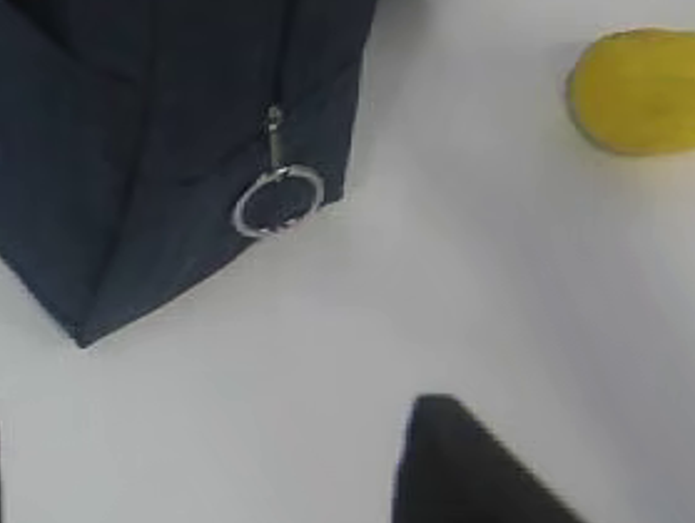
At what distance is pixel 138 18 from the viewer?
0.239 m

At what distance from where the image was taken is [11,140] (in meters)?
0.296

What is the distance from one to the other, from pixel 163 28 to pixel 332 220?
163mm

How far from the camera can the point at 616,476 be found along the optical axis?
0.373 metres

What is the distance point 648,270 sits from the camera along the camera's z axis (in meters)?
0.421

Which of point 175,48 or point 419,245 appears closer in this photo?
point 175,48

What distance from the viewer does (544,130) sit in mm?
445

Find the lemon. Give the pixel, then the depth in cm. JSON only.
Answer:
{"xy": [658, 93], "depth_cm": 41.8}

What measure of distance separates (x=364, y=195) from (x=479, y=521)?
0.312 metres

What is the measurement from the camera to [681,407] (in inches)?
15.48

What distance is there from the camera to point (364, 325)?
0.377m

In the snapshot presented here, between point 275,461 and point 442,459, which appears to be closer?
point 442,459

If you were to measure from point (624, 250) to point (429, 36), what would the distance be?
0.343 ft

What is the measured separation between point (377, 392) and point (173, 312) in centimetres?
6.4

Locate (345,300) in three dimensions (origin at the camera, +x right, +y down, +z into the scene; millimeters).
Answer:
(-1, 12, 381)

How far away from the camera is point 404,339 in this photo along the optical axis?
37.9 centimetres

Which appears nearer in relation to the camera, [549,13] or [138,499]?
[138,499]

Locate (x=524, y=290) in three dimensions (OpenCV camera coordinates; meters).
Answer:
(0.055, 0.009, 0.402)
